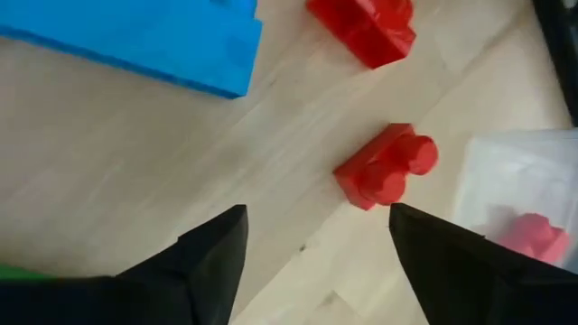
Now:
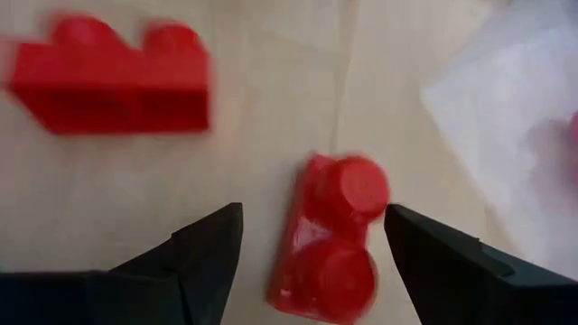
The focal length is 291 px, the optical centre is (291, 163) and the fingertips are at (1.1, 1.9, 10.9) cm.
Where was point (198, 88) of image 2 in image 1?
[403, 54]
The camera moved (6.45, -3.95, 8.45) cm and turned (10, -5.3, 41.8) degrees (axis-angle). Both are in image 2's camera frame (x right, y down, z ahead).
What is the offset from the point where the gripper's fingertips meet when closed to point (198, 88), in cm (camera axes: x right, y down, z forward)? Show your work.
Same point in image 1: (403, 54)
Lens distortion: small
Without the rotation = (403, 54) rotated by (-10, 5.3, -41.8) degrees = (343, 50)
Parallax in x = 343 - 198 = 145 px
Pixels from centre = 343 - 291 = 52 px
Depth = (focal length * move right - pixels from centre * move ahead) / parallax = (291 * 6.45 - 52 * 8.45) / 145 = (1876.95 - 439.4) / 145 = 1437.55 / 145 = 9.9 cm
Right of the camera = (x - centre x) * depth / focal length = (198 - 291) * 9.9 / 291 = -3.2 cm
Down from the camera = (y - centre y) * depth / focal length = (88 - 163) * 9.9 / 291 = -2.6 cm
From the fingertips = (right, down, depth) - fingertips = (-3.2, -2.6, 9.9) - (1.1, 1.9, 10.9) = (-4.3, -4.5, -1.0) cm
Between the fingers? no
